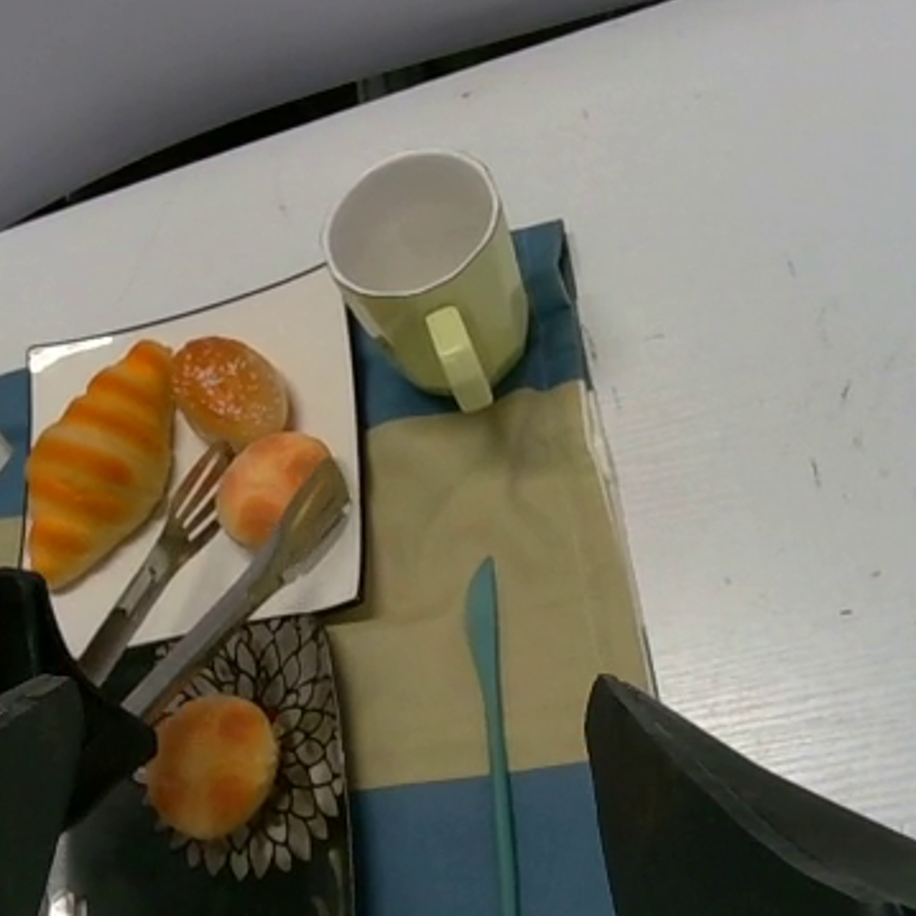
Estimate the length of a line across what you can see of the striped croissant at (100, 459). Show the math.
Actual size ≈ 7.2 cm
Endpoints: (57, 421), (154, 508)
Size in pixels = √((154 - 57)² + (508 - 421)²) = 130 px
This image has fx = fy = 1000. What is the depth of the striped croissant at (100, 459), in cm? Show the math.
Distance from the camera = focal length × actual size / size in pixels = 1000 × 7.2 / 130 = 55.4 cm
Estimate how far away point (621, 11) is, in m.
0.623
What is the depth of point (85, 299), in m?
0.670
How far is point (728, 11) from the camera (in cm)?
57.6
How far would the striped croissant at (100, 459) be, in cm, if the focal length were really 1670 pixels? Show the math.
Distance from the camera = focal length × actual size / size in pixels = 1670 × 7.2 / 130 = 92.5 cm
